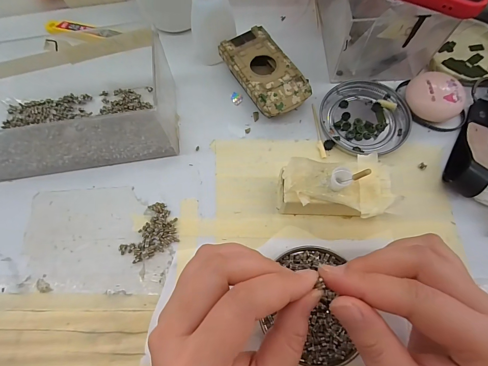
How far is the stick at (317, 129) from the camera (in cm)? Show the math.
Endpoints: (311, 104), (323, 158)
Actual span ≈ 5.2 cm
Span in pixels = sqrt((323 - 311)^2 + (158 - 104)^2) = 55 px
Focal length ≈ 280 px
Distance = focal length * actual span / span in pixels = 280 * 5.2 / 55 = 26.5 cm
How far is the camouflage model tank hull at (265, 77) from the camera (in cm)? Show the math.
Endpoints: (239, 34), (294, 108)
Actual span ≈ 9.0 cm
Span in pixels = sqrt((294 - 239)^2 + (108 - 34)^2) = 92 px
Distance = focal length * actual span / span in pixels = 280 * 9.0 / 92 = 27.4 cm
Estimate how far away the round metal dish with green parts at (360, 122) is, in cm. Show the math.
Endpoints: (319, 116), (411, 117)
Actual span ≈ 8.6 cm
Span in pixels = sqrt((411 - 319)^2 + (117 - 116)^2) = 92 px
Distance = focal length * actual span / span in pixels = 280 * 8.6 / 92 = 26.2 cm
